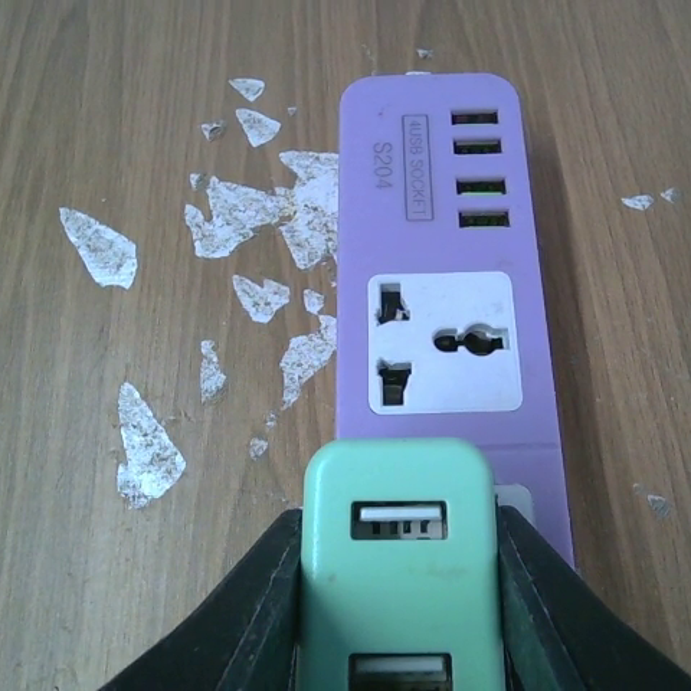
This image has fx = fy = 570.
A rope from the camera is just long enough to reach the mint-green USB plug @ (399, 518). Would it reach the purple power strip @ (409, 128) too?
A: yes
B: no
B
Reading the photo row by row from the top, which of the purple power strip @ (409, 128) or the mint-green USB plug @ (399, 518) would you reach first?
A: the purple power strip
B: the mint-green USB plug
A
